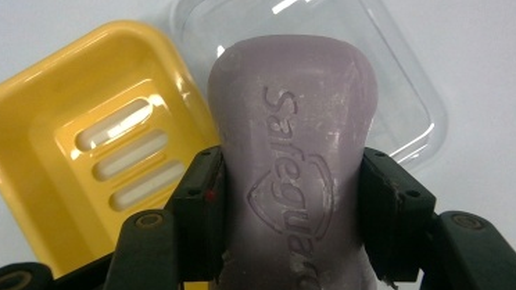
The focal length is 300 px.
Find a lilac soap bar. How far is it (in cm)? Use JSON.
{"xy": [291, 90], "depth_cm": 6.7}
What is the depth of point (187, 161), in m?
0.15
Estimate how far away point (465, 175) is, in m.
0.16
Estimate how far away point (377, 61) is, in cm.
15.7
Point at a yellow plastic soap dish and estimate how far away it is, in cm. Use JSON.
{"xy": [93, 129], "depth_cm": 15.0}
